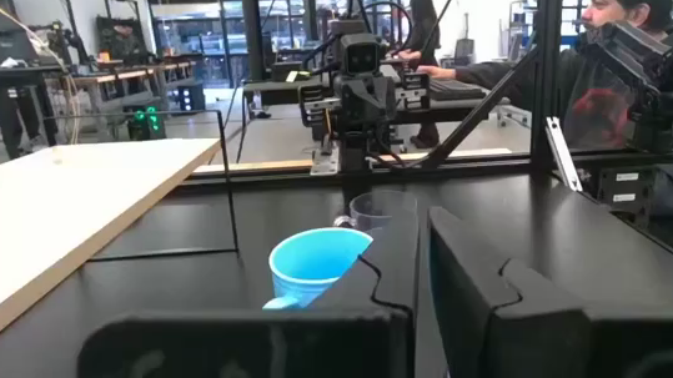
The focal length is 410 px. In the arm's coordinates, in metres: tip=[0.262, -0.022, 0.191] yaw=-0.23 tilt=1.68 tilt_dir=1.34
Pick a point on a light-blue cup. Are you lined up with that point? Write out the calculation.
Light-blue cup: at (314, 257)
Going straight down, the gripper lands: below the image
Gap right in the image ~ -0.078 m
Gap up in the image ~ 0.221 m
Image right, in the arm's axes = (cos(yaw), sin(yaw)) = (cos(-0.23), sin(-0.23)) = (0.974, -0.228)
Image up, in the arm's axes = (-sin(yaw), cos(yaw)) = (0.228, 0.974)
Move = gap right * image right + gap up * image up = -0.078 * (0.974, -0.228) + 0.221 * (0.228, 0.974) = (-0.026, 0.233) m
New position = tip + move = (0.262, -0.022) + (-0.026, 0.233) = (0.236, 0.211) m
Length of the move = sqrt((-0.026)**2 + 0.233**2) = 0.234 m
Lined up (within 0.02 m)? 0.234 >= 0.02, so no
